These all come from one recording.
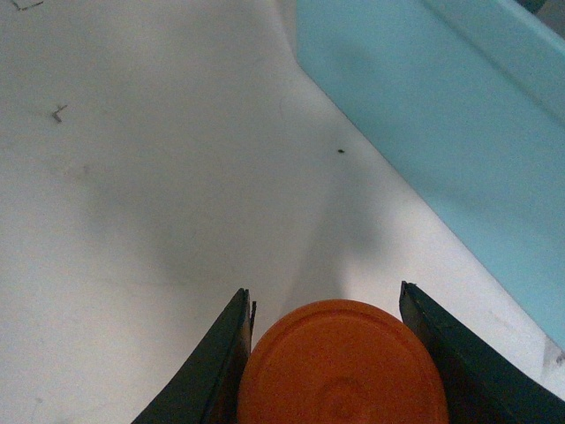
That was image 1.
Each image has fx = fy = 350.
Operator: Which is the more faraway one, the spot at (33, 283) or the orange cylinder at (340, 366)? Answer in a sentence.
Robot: I think the spot at (33, 283).
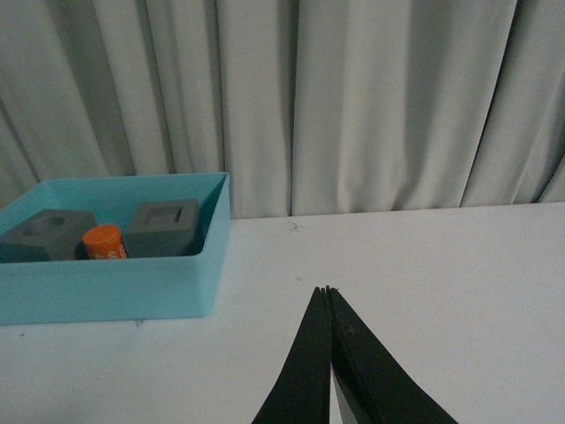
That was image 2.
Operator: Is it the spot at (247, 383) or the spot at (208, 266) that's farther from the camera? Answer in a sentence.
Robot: It's the spot at (208, 266).
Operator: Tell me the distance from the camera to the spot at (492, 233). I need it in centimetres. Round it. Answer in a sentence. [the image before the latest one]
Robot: The camera is 15cm from the spot at (492, 233).
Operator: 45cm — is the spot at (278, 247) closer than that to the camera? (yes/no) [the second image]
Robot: No.
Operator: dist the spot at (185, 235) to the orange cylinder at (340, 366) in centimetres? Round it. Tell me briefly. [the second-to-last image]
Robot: roughly 12cm
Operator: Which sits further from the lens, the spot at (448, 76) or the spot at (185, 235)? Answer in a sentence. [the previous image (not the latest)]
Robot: I'd go with the spot at (185, 235).
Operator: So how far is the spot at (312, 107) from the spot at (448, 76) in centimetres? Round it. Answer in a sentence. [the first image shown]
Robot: That's roughly 9cm.
